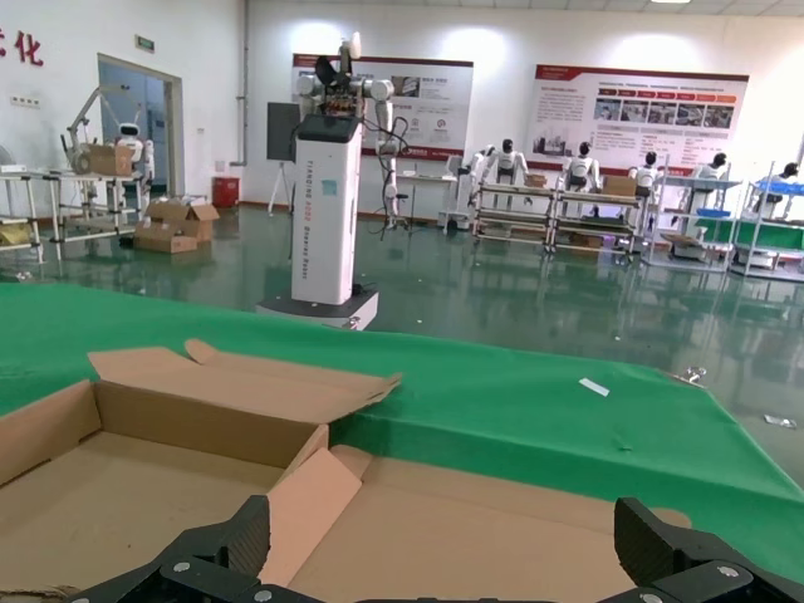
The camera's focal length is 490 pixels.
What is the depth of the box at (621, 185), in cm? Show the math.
Real size ≈ 33.4 cm
Edge pixels: (604, 184), (634, 187)
Apparent size = √((634 − 604)² + (187 − 184)²) = 30 px
Depth = focal length × real size / apparent size = 490 × 33.4 / 30 = 545.5 cm
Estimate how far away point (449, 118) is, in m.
6.399
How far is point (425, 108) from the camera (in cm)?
639.4
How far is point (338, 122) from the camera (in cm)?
250.6
